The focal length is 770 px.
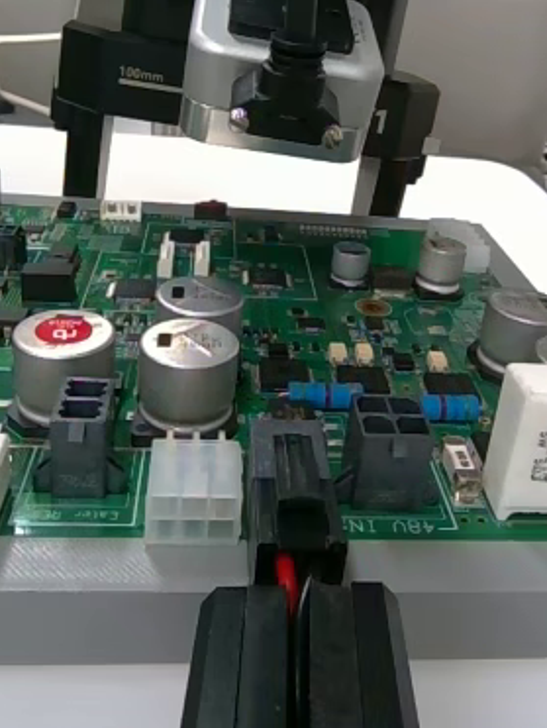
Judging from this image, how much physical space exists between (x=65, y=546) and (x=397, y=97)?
147 mm

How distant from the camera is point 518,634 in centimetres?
12.7

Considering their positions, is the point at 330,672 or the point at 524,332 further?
the point at 524,332

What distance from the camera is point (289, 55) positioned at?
13.0cm

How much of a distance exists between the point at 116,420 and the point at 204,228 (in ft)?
0.331

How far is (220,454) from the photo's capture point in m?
0.132

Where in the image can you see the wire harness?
(281, 579)

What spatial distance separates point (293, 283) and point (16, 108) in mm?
1615

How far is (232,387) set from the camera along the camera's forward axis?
0.153 meters

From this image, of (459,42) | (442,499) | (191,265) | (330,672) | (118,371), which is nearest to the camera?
(330,672)

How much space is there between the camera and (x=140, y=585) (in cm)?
12.0

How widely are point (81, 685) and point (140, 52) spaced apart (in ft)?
0.531

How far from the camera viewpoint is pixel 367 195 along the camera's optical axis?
24.7cm

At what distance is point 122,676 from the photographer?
0.132 m

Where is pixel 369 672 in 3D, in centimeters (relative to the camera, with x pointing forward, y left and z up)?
(9.2, -1.1, -3.5)

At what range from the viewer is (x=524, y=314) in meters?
0.171

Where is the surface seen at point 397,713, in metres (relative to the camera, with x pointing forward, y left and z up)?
(0.088, -0.013, -0.037)

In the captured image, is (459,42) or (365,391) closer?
(365,391)
